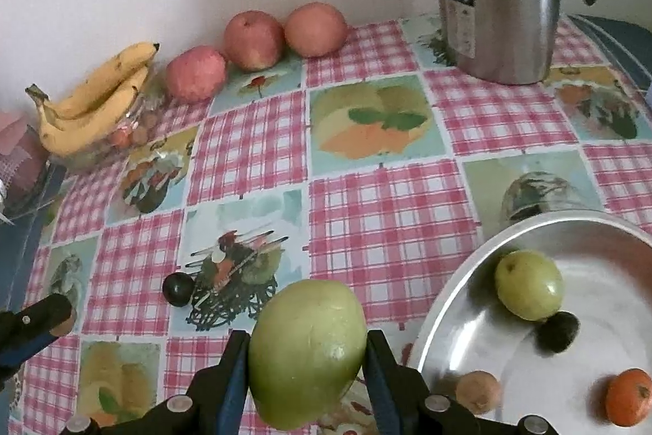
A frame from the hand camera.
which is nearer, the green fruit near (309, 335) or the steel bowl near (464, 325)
green fruit
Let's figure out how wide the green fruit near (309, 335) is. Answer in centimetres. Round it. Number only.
4
